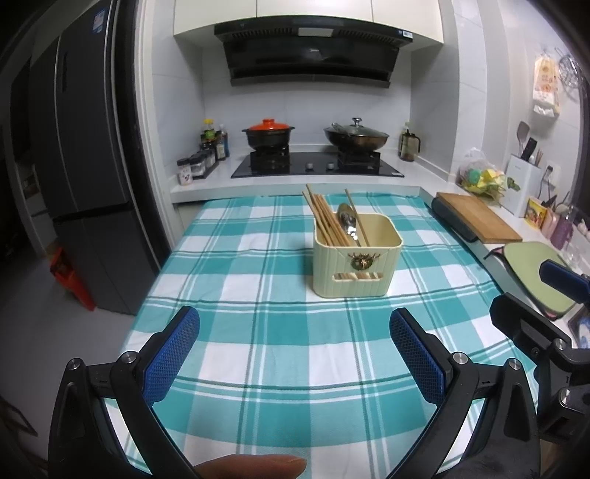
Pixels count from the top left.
| range delta the wok at (355,137) minus the cream utensil holder at (355,259) (mm) | 504 |
| the metal spoon at (346,219) depth from viewpoint (mm) | 455 |
| the teal checked tablecloth at (257,295) depth from viewpoint (mm) | 447 |
| estimated depth of the spot at (234,355) (mm) | 335 |
| lens-to-stove at (316,165) distance (mm) | 992 |
| nearer of the red-lidded pot at (267,134) and the wooden cutting board at (479,218) | wooden cutting board |
